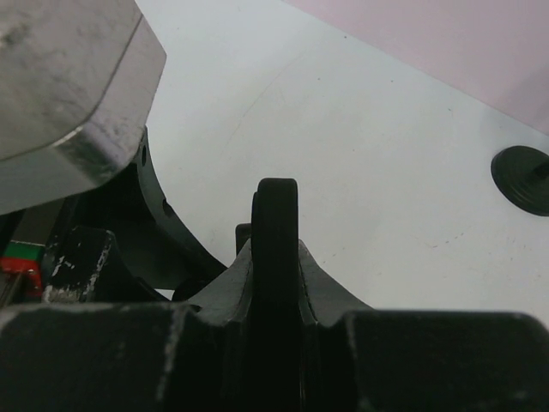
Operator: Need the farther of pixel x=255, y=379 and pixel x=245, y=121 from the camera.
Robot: Pixel x=245, y=121.
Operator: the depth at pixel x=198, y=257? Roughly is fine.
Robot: It's roughly 0.16 m from the lens.
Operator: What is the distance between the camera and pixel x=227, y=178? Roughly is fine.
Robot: Its depth is about 0.42 m.
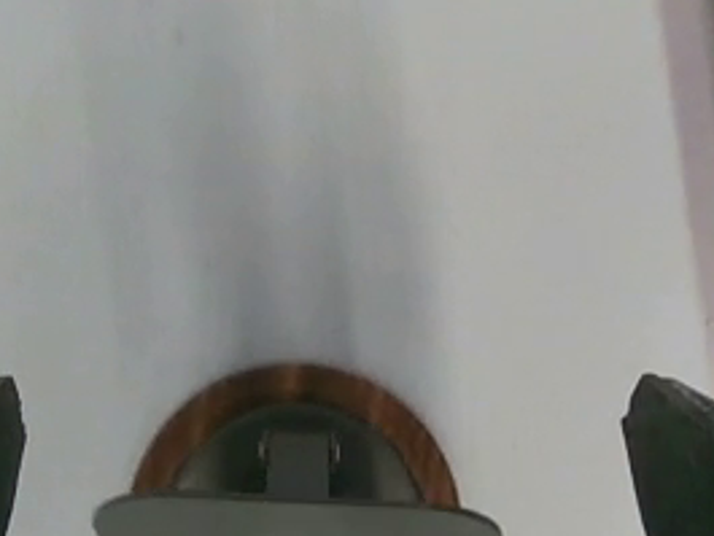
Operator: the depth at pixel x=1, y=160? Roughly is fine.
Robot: It's roughly 0.31 m from the lens.
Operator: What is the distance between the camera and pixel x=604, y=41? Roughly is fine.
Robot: Its depth is about 0.32 m.
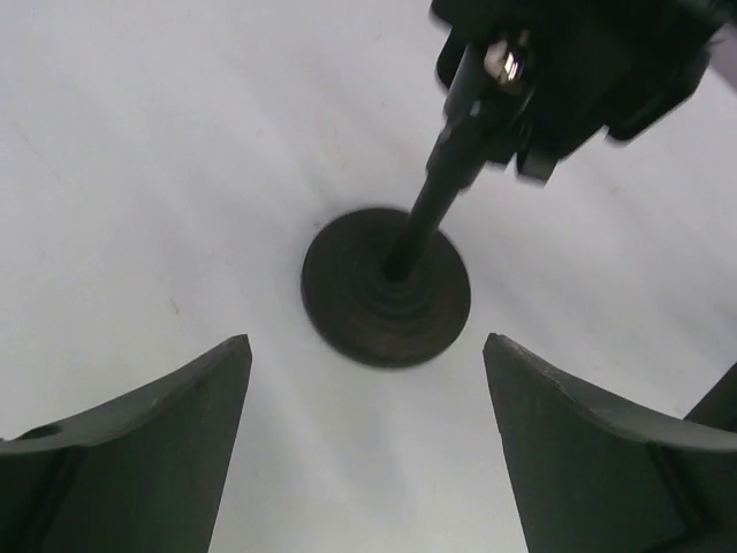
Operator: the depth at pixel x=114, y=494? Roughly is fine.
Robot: It's roughly 0.07 m from the lens.
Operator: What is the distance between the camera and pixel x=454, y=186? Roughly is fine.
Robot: Its depth is about 0.20 m.
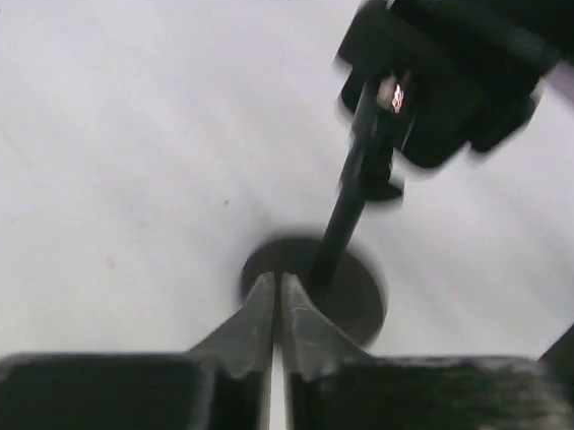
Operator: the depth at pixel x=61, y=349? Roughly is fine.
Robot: It's roughly 0.25 m from the lens.
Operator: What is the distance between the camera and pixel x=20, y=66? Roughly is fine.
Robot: Its depth is about 0.37 m.
